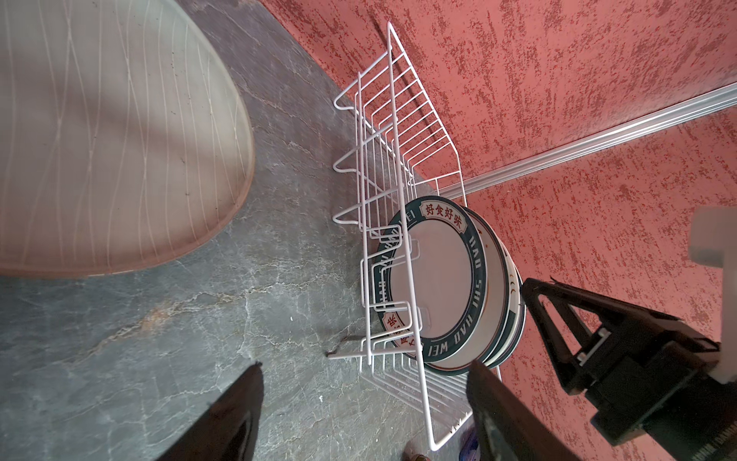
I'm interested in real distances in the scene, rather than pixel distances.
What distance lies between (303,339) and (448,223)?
19.4cm

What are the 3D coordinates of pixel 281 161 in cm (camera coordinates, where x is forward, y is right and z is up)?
(28.5, -9.2, 6.8)

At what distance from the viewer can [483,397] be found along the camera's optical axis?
83 millimetres

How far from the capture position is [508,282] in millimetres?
257

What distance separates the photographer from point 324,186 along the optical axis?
13.37 inches

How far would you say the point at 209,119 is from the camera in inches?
8.43

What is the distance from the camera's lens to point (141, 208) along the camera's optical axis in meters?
0.161

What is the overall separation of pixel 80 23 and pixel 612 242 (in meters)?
0.939

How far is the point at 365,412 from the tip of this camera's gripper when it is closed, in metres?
0.257

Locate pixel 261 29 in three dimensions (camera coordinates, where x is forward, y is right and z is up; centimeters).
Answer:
(30.9, -12.5, 22.3)

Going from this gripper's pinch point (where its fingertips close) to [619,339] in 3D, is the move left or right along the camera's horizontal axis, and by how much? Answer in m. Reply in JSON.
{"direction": "right", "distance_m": 0.155}

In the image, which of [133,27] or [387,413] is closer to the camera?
[133,27]

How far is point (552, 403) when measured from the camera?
63.7cm

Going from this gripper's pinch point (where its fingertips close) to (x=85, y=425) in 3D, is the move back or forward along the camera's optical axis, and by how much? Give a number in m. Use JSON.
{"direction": "forward", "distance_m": 0.031}

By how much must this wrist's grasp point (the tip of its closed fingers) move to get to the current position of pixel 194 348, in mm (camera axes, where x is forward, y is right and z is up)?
(79, -115, -25)

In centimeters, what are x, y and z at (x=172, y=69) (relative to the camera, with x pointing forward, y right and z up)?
(19.9, -14.8, 11.4)

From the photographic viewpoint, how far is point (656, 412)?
5.81 inches

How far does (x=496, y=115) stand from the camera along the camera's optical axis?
1.900 ft

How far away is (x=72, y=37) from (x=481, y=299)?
0.337 meters

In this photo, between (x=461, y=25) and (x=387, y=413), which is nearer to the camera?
(x=387, y=413)

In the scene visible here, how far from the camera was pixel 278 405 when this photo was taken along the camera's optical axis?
21.5 cm

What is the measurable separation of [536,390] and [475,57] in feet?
2.430

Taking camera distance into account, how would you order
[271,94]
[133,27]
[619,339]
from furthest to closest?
[271,94]
[133,27]
[619,339]

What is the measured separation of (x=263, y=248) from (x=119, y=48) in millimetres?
162

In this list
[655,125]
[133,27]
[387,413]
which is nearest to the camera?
[133,27]

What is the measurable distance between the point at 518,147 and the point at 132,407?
840 mm
